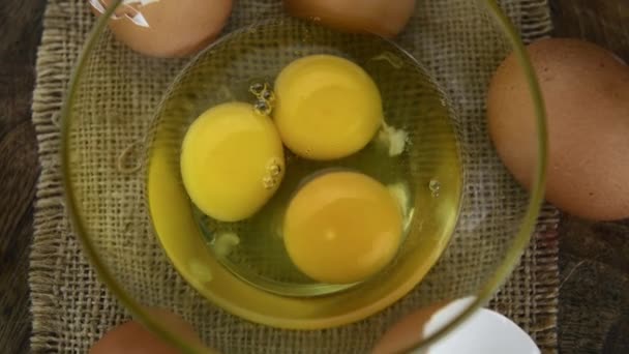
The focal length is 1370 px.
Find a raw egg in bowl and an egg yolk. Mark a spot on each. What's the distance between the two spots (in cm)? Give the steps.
Raw egg in bowl: at (304, 173), depth: about 43.7 cm
Egg yolk: at (232, 161), depth: about 41.9 cm
Offset across the image: about 2.2 cm
Depth offset = 43.7 - 41.9 = 1.8 cm
Distance = sqrt(offset across the image^2 + depth offset^2) = sqrt(2.2^2 + 1.8^2) = 2.8 cm
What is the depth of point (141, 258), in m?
0.41
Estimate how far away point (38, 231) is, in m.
0.44
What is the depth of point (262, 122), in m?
0.43
